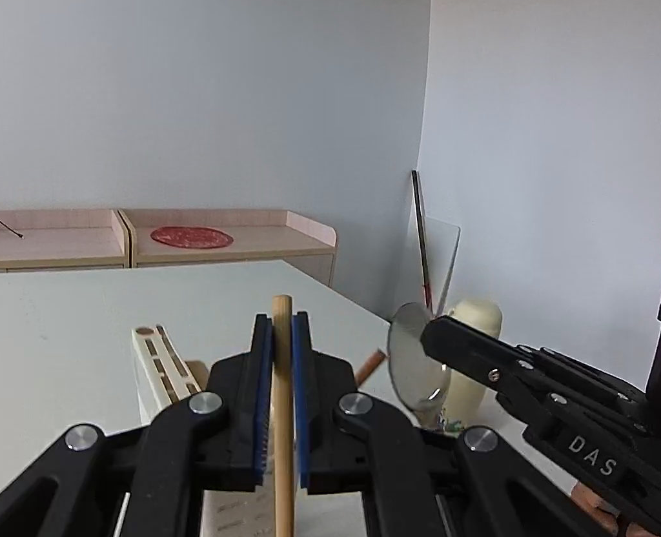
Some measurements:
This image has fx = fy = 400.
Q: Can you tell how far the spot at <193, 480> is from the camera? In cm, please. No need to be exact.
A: about 6 cm
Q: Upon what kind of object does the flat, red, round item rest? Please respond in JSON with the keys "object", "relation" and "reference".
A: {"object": "flat red round item", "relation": "on", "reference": "pale wooden tray"}
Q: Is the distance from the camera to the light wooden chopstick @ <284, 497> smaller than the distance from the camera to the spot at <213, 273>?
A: yes
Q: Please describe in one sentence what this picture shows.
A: A black gripper with blue pads holds a light wooden stick upright above a white table, with a cream slotted container close by and pale wooden trays near a plain wall in the background.
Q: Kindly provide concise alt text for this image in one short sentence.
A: A black gripper grasps a slender wooden stick at a white table.
